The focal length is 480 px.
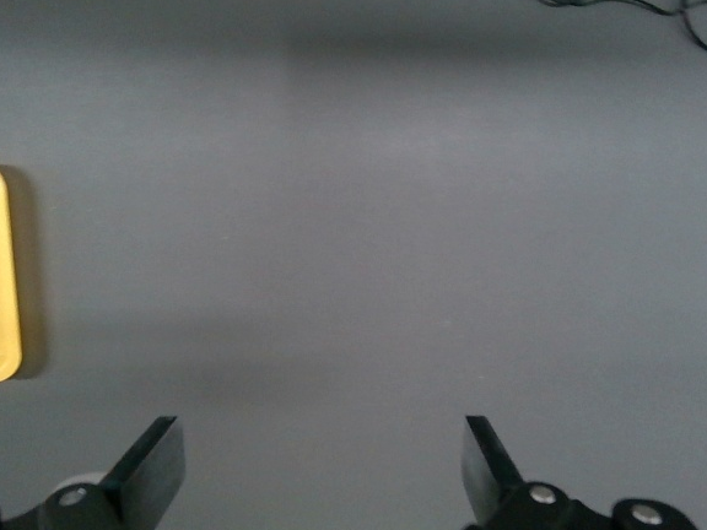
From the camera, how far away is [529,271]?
1.935 feet

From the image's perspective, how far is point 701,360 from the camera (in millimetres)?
616

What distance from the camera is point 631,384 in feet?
2.03

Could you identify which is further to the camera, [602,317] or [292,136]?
[602,317]

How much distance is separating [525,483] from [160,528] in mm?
666

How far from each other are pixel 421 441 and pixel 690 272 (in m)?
0.40

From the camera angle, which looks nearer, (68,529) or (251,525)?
(68,529)

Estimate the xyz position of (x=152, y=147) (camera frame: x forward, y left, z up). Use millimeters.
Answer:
(550, 235, 137)

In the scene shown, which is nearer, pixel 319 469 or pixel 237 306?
pixel 237 306

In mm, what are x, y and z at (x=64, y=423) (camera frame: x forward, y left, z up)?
(597, 372, -204)

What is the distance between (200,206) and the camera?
562mm

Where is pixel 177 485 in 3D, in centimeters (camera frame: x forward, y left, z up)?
(14.4, 5.4, -6.8)

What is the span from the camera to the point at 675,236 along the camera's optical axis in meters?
0.59

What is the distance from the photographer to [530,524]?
0.313 feet

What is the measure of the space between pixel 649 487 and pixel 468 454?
0.67m

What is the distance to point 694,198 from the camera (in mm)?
583

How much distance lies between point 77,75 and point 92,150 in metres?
0.09

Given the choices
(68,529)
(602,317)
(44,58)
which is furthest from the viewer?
(602,317)

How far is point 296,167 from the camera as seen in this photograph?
0.56 m

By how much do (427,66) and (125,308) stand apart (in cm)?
46.4

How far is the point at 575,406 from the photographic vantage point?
62.0 centimetres

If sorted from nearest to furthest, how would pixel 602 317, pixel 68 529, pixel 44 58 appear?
1. pixel 68 529
2. pixel 44 58
3. pixel 602 317

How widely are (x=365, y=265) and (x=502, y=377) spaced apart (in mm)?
229
